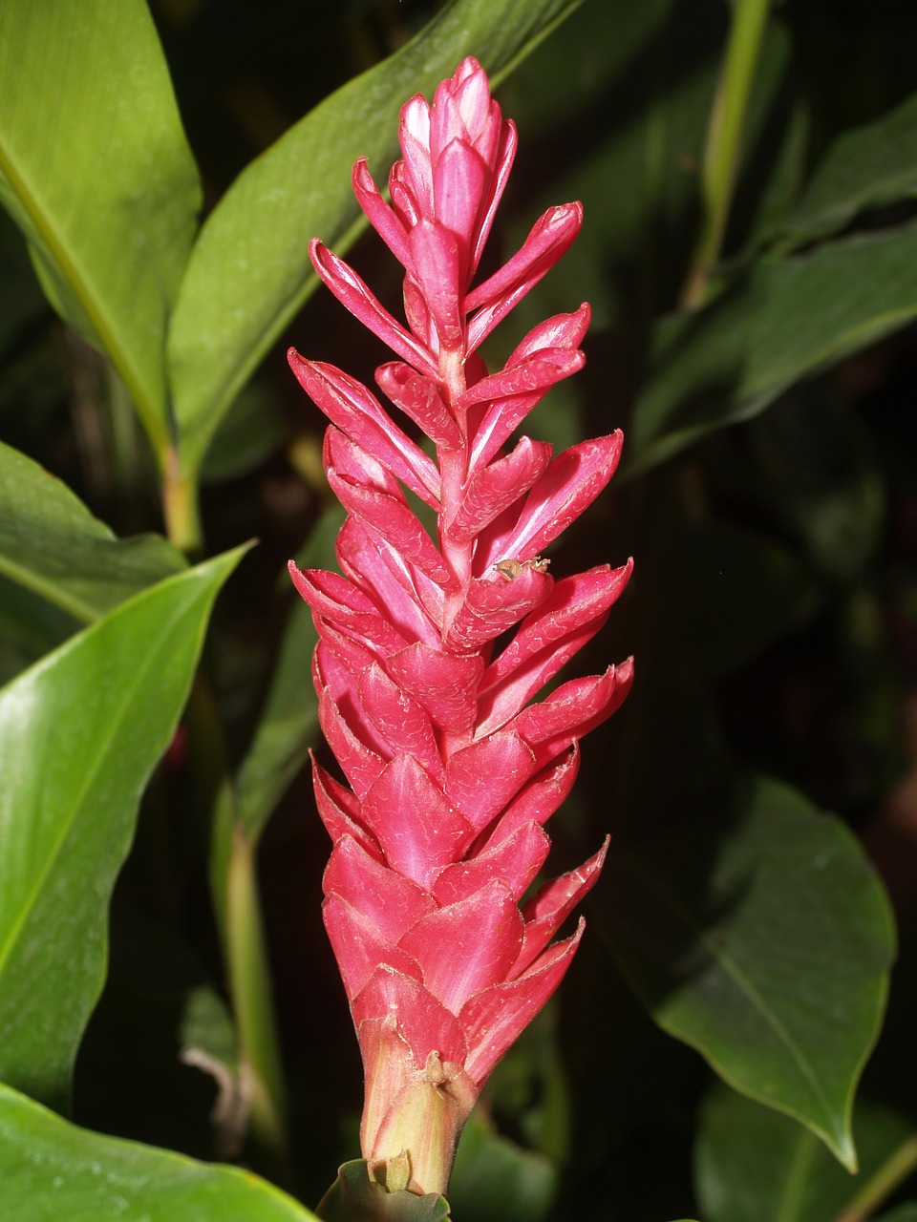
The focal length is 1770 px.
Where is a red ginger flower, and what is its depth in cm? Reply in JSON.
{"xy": [443, 632], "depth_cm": 32.1}
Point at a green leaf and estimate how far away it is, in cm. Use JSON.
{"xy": [760, 948], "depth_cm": 49.5}
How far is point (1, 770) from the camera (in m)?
0.378
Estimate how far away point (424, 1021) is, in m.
0.321
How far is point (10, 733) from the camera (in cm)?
37.5
